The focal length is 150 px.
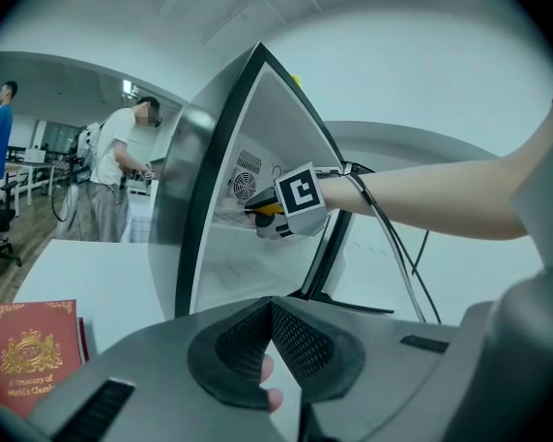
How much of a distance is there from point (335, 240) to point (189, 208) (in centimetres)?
40.3

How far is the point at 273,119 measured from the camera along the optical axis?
273mm

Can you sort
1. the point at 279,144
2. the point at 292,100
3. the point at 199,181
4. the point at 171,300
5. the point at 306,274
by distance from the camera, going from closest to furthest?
the point at 199,181 → the point at 171,300 → the point at 292,100 → the point at 279,144 → the point at 306,274

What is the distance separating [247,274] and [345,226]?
1.099 ft

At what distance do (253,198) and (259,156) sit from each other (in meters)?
0.216

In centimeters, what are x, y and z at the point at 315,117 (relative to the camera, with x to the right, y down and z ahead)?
(7.9, -20.4, 25.2)

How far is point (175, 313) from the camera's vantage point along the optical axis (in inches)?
6.03

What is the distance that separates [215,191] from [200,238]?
0.191 ft

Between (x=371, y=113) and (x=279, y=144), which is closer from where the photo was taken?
(x=279, y=144)

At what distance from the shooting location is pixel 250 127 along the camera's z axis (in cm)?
32.4

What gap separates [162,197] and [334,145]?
424mm

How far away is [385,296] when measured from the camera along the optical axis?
1.473ft

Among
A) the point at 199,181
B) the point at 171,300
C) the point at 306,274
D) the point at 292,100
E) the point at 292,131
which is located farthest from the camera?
the point at 306,274

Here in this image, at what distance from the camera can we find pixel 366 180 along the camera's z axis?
0.161 meters

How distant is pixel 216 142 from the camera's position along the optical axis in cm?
13.8

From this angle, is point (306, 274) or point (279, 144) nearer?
point (279, 144)

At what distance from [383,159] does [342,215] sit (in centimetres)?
42.7

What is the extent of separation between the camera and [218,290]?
30.2 centimetres

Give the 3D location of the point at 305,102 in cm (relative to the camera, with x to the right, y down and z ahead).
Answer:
(5.2, -20.8, 21.5)

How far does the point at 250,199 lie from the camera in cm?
29.8

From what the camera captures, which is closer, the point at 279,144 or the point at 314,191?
the point at 314,191

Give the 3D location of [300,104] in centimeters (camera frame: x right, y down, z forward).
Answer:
(4.2, -19.8, 21.3)

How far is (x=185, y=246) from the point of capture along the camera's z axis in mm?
146
